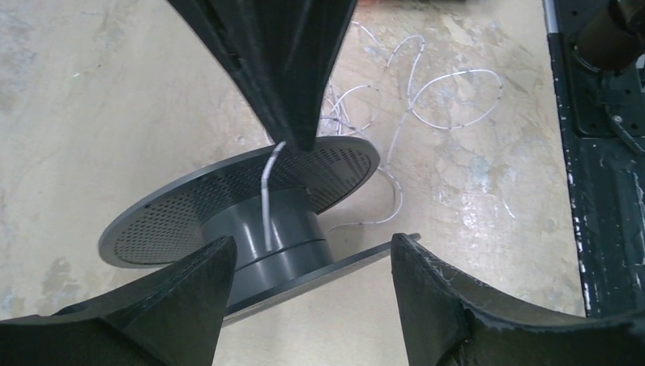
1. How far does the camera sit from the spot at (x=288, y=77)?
Maybe 0.131 metres.
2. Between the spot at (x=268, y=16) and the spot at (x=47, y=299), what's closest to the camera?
The spot at (x=268, y=16) is closest.
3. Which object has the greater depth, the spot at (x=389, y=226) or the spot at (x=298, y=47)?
The spot at (x=389, y=226), it's more distant.
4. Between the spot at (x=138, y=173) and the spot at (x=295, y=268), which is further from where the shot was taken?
The spot at (x=138, y=173), it's more distant.
